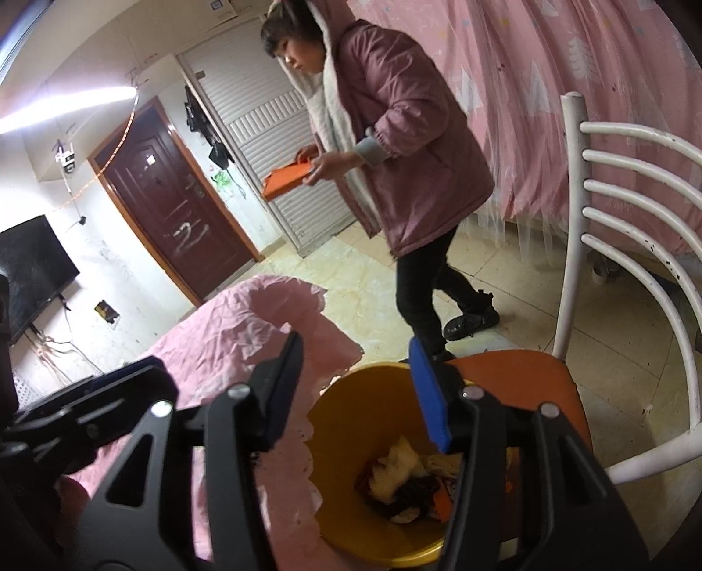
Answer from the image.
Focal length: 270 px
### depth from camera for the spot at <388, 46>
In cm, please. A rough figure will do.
Estimated at 32 cm.

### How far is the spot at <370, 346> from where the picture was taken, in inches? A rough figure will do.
About 47 in from the camera.

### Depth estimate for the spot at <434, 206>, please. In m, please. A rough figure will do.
The spot at <434, 206> sits about 0.51 m away.

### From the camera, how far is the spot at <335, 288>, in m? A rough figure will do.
That's 1.65 m.

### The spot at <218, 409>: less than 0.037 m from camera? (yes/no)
No

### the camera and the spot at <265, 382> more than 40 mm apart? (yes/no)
Yes

